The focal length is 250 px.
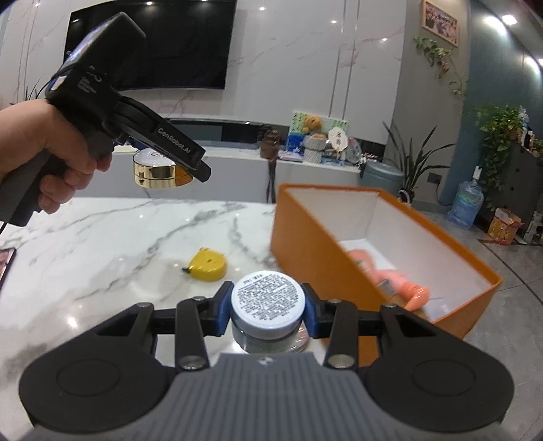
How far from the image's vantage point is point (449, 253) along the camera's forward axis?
31.2 cm

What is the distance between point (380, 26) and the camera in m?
1.246

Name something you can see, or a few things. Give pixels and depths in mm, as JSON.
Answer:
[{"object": "yellow tape measure", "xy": [208, 265], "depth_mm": 352}, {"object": "marble table", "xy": [101, 244], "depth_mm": 381}, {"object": "white labelled lid", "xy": [267, 300], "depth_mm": 113}]

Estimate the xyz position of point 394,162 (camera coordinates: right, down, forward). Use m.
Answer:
(0.997, -0.510, 1.772)

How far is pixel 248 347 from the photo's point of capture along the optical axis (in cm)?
11.8

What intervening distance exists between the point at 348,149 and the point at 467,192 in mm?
1256

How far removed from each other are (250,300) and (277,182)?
56.26 inches

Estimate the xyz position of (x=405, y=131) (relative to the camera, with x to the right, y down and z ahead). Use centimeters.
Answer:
(107.1, -74.9, 166.2)

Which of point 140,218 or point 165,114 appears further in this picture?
point 165,114

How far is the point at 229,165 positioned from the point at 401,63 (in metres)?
1.472

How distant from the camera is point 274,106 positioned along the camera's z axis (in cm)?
152.8

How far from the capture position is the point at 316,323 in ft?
0.322

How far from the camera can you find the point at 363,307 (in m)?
0.203

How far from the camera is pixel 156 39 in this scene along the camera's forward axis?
1125mm

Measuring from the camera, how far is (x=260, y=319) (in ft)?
0.347

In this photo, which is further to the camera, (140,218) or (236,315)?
(140,218)

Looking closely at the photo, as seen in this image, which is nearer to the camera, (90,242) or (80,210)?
(90,242)

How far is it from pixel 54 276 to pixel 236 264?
0.301 metres
